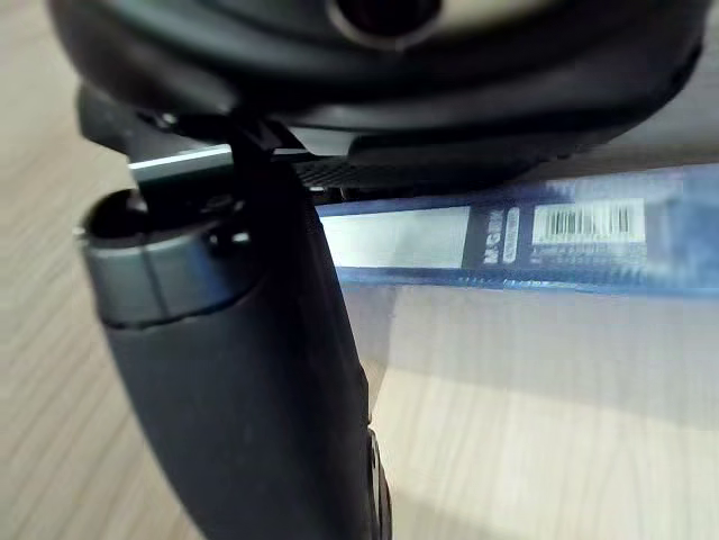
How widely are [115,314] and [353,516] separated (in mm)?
63

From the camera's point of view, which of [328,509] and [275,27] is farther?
[328,509]

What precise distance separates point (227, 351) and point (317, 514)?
41mm

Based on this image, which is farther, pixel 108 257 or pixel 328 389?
pixel 328 389

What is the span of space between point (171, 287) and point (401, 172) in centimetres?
6.6

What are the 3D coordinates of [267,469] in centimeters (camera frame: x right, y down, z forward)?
(-1.7, 3.3, 5.8)

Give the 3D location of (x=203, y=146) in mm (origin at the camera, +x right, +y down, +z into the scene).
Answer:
(-23, -18, 47)

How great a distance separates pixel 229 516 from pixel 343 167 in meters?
0.076

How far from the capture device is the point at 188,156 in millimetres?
47

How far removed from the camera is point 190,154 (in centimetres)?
4.7

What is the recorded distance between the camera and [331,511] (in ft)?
0.224

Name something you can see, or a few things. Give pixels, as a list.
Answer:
- folder [674, 219]

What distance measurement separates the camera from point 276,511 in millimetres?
62

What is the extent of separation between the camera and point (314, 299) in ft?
0.201

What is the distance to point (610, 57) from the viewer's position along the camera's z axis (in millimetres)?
43

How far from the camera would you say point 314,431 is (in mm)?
60

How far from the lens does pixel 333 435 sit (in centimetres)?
6.4
